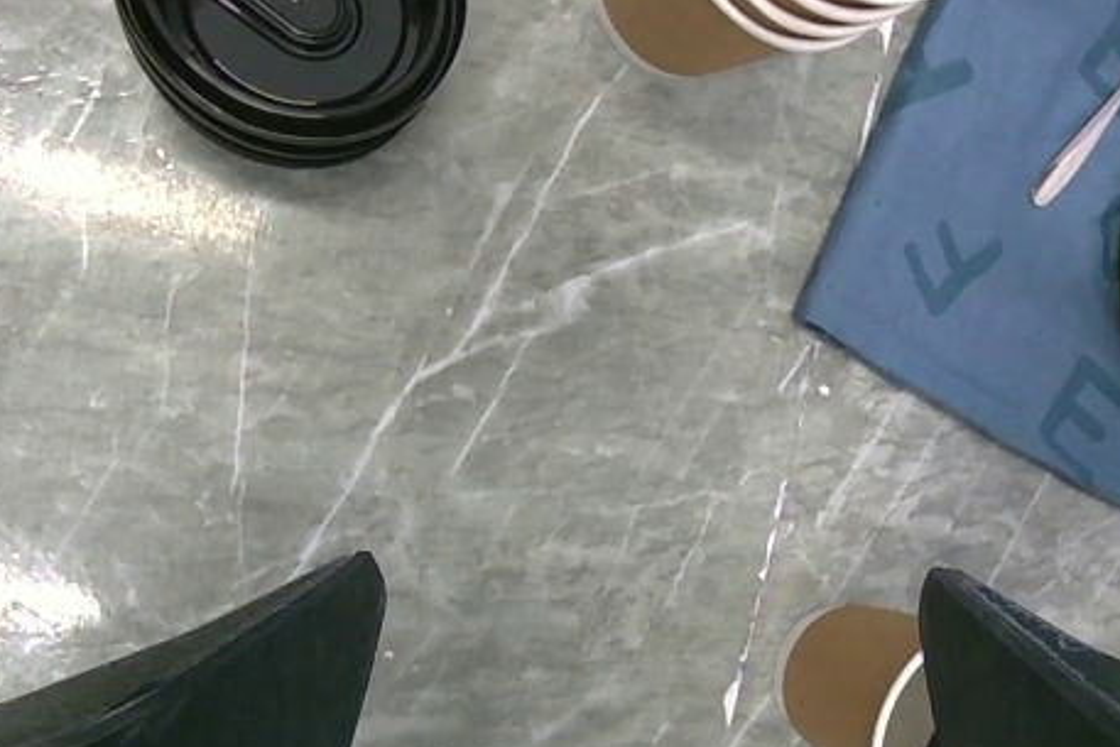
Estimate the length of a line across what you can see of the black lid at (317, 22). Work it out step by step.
True size ≈ 8.8 cm
Opposite edges: (123, 22), (464, 22)
Apparent size = 464 - 123 = 341 px
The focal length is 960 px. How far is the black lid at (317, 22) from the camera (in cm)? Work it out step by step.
Distance = focal length * true size / apparent size = 960 * 8.8 / 341 = 24.8 cm
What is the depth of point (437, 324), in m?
0.34
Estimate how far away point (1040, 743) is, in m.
0.10
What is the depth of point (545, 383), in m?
0.36
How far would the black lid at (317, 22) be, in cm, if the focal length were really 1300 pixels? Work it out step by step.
Distance = focal length * true size / apparent size = 1300 * 8.8 / 341 = 33.5 cm
